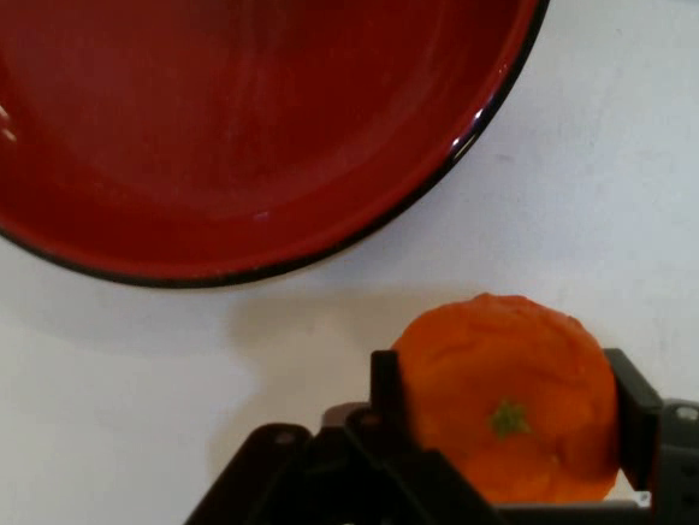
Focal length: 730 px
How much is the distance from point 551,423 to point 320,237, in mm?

115 mm

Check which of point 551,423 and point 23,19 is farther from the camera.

point 23,19

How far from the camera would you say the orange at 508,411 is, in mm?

150 mm

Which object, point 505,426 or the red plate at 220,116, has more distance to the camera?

the red plate at 220,116

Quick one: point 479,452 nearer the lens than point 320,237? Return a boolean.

true

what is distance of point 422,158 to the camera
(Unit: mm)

244 mm

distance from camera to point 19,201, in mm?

261 mm

